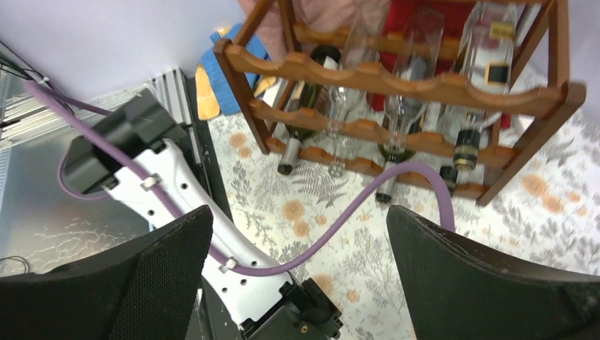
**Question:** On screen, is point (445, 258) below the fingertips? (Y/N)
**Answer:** Y

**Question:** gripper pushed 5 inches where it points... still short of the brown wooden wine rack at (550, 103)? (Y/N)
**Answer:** Y

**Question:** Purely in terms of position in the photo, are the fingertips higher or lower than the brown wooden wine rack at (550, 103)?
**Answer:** lower

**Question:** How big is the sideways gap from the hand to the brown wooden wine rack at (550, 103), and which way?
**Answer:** right 0.26 metres

